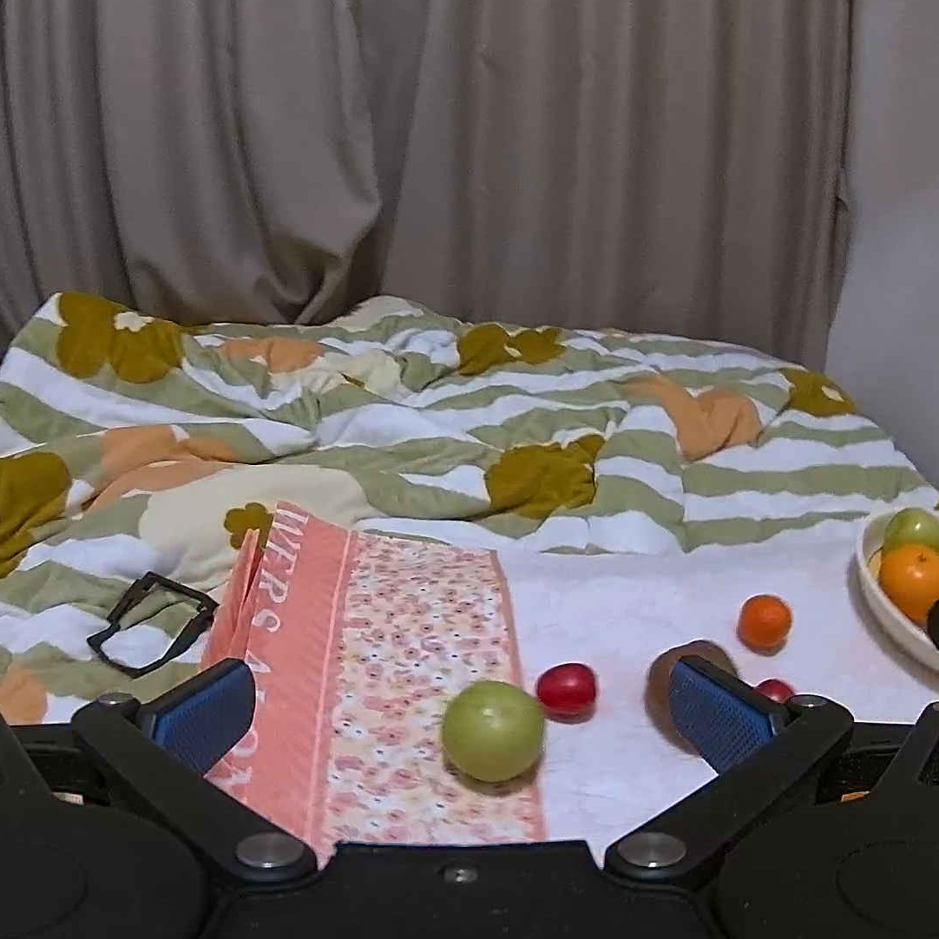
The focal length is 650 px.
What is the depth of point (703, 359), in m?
1.289
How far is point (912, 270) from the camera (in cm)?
103.5
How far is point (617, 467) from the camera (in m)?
0.845
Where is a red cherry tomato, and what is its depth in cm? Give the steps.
Location: (564, 689)
Edge pixels: (566, 663), (566, 718)
Size in the image = 718 − 663 = 55 px
True size ≈ 3.1 cm
Depth = focal length × true size ÷ size in the image = 650 × 3.1 ÷ 55 = 36.6 cm
